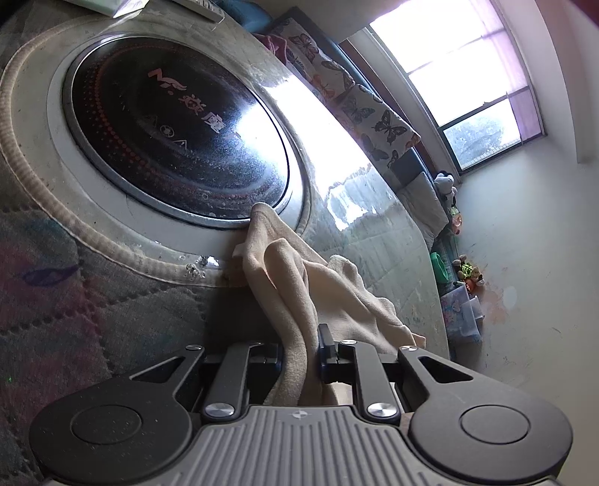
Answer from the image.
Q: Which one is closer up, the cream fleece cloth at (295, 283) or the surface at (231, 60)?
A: That would be the cream fleece cloth at (295, 283).
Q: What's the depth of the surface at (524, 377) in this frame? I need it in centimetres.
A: The surface at (524, 377) sits about 140.1 centimetres away.
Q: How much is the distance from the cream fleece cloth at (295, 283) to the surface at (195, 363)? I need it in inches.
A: I'd say 3.0 inches.
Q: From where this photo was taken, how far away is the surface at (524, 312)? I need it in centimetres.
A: Around 164.2 centimetres.
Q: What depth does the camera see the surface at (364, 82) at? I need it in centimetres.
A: Maybe 155.3 centimetres.
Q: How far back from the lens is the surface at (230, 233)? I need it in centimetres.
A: Roughly 18.1 centimetres from the viewpoint.
